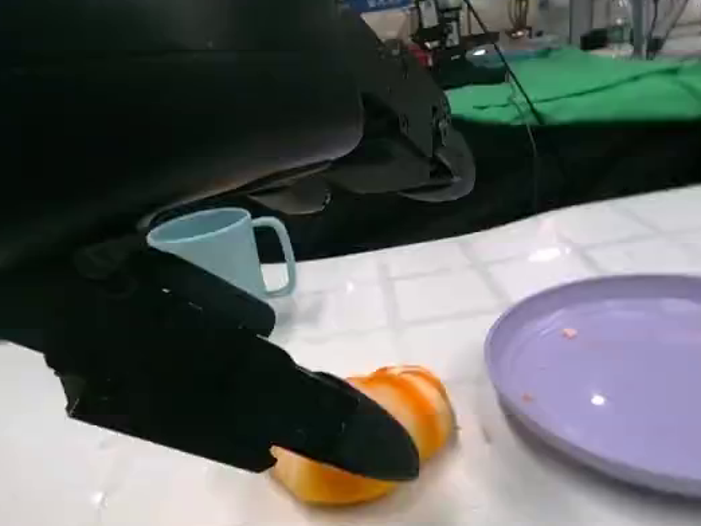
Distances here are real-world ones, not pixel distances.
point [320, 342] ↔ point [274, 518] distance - 167 millimetres
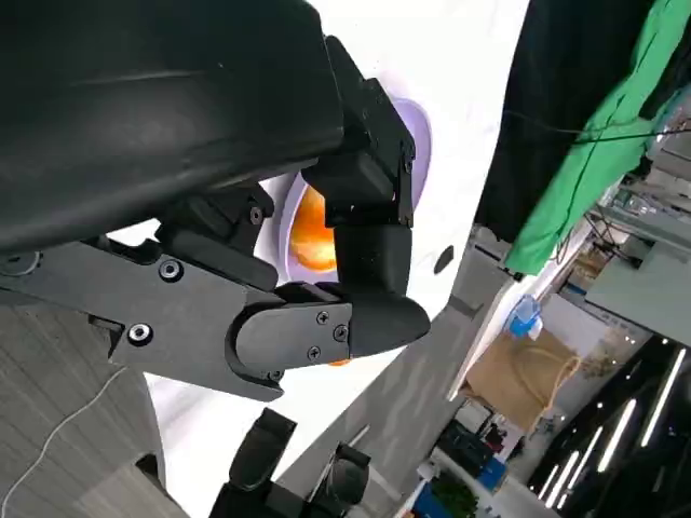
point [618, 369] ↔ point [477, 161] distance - 4650 millimetres
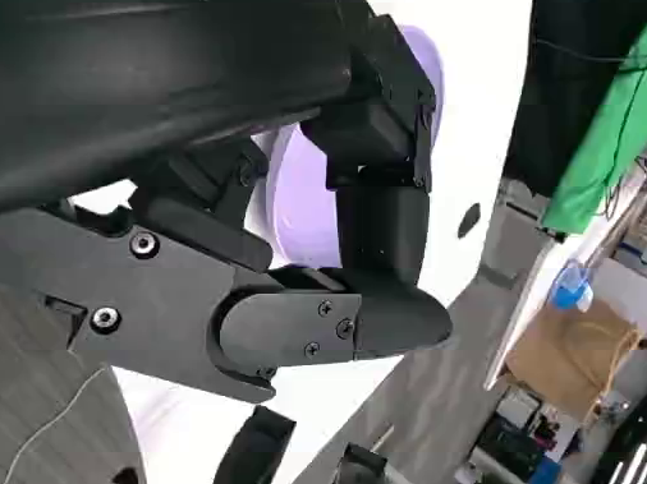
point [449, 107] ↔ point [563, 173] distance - 433 millimetres
